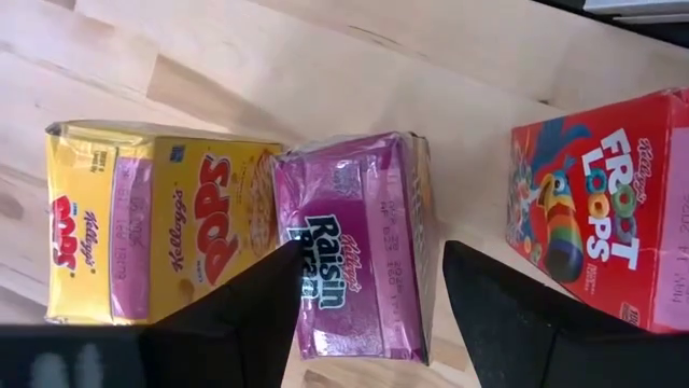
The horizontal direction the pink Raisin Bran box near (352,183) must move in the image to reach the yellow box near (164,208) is left.
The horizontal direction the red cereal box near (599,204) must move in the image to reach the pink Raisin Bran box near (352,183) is left.
